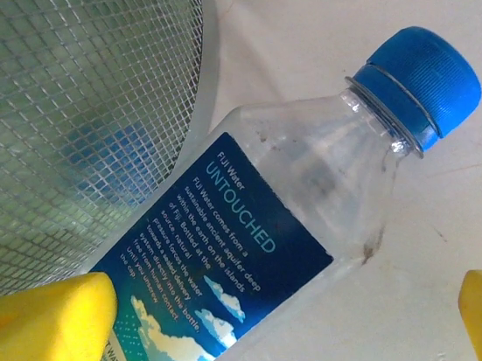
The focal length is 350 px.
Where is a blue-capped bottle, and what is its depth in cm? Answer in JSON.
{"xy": [273, 211], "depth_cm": 7.5}
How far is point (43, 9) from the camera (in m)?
0.079
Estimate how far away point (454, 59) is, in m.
0.080
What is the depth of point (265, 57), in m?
0.137
